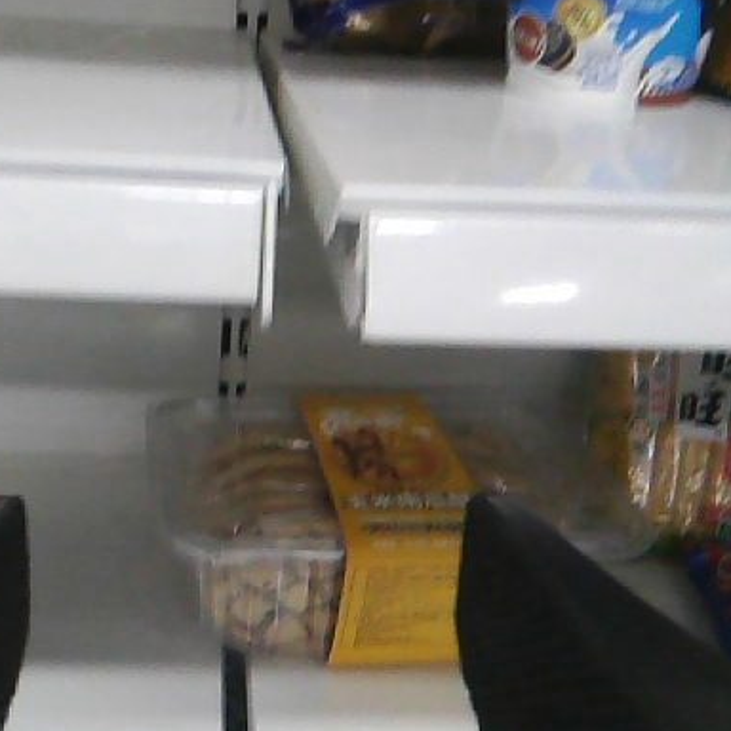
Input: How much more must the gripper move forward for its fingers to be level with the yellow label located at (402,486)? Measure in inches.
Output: 11.8
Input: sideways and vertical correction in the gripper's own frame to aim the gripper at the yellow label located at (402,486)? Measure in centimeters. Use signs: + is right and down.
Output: [8.0, 17.0]
